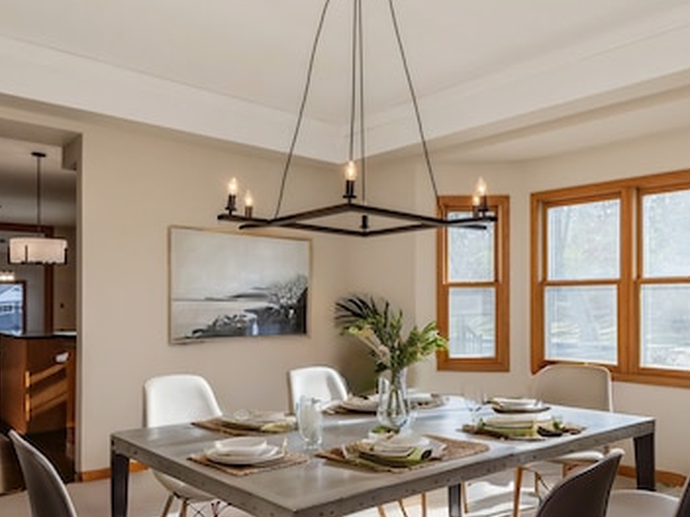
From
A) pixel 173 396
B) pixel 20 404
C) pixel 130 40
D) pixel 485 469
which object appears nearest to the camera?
pixel 485 469

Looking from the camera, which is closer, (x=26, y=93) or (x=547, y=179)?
(x=26, y=93)

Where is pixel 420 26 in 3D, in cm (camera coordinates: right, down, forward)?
(41, -125, 364)

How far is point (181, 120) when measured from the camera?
465cm

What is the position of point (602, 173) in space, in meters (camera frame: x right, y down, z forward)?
(1.93, -0.63, 4.97)

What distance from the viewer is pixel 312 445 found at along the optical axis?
2.40m

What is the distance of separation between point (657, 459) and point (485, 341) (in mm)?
1515

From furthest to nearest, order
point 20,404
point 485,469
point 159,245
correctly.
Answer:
point 20,404, point 159,245, point 485,469

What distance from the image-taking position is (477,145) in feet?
16.2

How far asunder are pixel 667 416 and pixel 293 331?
2.85 meters

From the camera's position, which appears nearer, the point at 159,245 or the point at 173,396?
the point at 173,396

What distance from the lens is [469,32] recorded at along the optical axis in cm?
371

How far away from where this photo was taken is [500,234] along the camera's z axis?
5421mm

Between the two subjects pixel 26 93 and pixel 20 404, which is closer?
pixel 26 93

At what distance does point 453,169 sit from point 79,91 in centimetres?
284

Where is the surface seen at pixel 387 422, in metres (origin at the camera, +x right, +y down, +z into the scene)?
(0.17, 0.66, 2.66)

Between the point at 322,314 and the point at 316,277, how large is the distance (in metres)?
0.32

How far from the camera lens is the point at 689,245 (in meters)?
4.59

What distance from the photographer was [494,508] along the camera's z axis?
3900mm

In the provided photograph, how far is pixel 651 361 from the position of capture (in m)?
4.73

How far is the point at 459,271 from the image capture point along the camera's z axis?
548 cm

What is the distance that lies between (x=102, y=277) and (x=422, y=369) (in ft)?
8.19

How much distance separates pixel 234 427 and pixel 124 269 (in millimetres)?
2248
